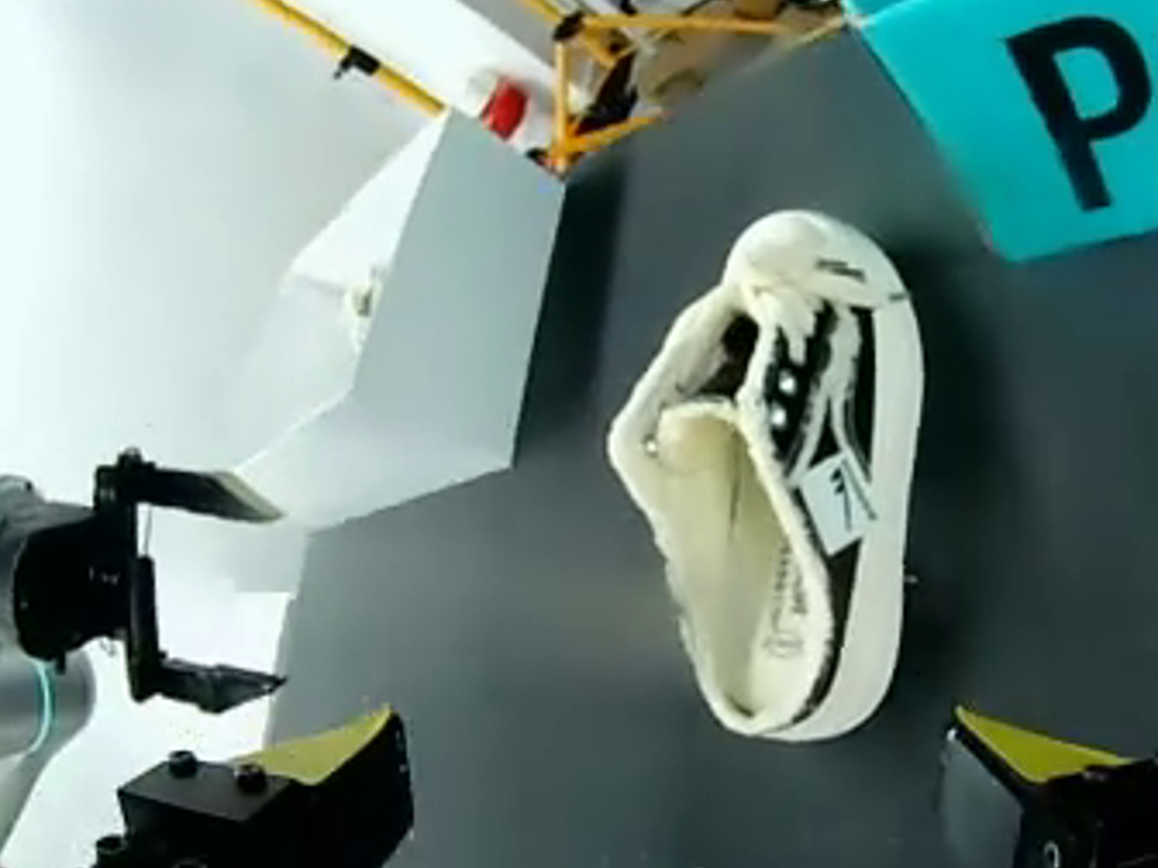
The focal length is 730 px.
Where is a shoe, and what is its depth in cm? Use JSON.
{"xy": [784, 483], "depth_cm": 26.4}
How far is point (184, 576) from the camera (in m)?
1.33
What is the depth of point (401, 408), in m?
0.47
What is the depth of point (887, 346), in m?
0.32
